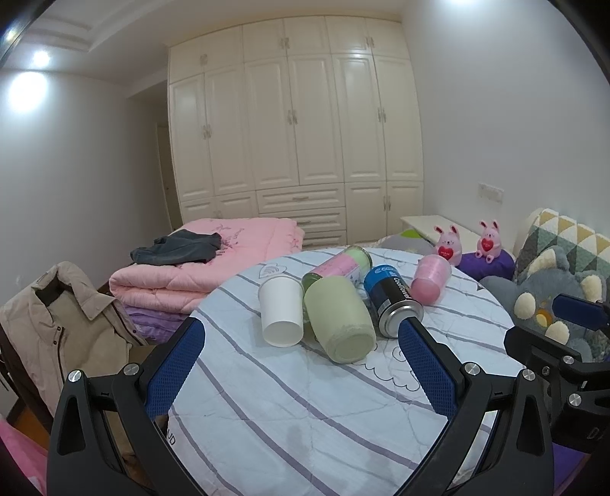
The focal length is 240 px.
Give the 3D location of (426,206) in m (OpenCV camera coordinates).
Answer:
(1.207, -0.420, 1.983)

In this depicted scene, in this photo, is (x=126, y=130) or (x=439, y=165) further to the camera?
(x=126, y=130)

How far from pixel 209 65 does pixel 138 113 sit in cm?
171.6

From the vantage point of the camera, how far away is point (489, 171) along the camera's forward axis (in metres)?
1.047

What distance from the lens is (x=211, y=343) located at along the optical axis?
310 millimetres

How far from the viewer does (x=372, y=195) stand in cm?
204.3

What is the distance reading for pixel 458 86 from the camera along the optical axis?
3.533ft

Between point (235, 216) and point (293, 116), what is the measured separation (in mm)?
1062

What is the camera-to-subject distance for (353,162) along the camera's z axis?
1945mm

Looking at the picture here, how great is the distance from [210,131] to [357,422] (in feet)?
7.453

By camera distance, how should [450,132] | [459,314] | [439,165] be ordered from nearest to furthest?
[459,314] → [450,132] → [439,165]

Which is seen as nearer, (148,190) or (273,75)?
(273,75)

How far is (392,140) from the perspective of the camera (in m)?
1.853

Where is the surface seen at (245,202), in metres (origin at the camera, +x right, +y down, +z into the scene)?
(-0.498, -0.443, 2.091)

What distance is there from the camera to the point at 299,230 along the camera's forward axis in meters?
1.715

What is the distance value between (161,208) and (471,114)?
3.991m

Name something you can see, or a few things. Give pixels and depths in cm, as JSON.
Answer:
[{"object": "white paper cup", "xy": [280, 309], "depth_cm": 29.9}, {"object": "pale green cup", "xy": [339, 320], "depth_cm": 25.6}, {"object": "pink-green can", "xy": [341, 264], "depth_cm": 38.9}, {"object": "striped quilt", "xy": [305, 412], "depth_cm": 19.9}, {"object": "pink cup", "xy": [432, 279], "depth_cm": 33.2}, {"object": "blue-black CoolTowel can", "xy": [390, 301], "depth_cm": 28.3}]

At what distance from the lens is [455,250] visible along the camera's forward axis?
2.243 feet
